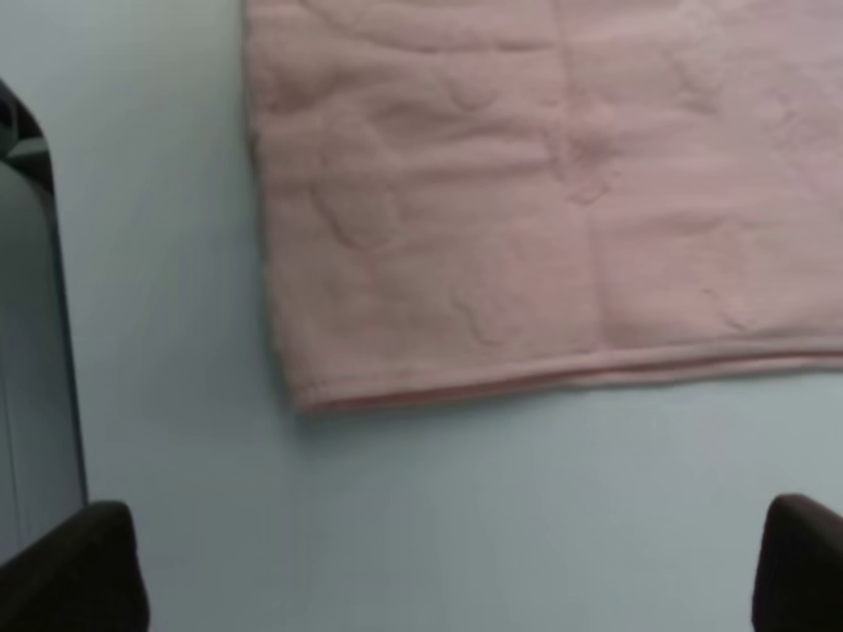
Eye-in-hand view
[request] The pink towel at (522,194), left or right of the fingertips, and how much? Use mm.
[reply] right by 36mm
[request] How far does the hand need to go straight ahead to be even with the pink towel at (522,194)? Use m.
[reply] approx. 0.170m
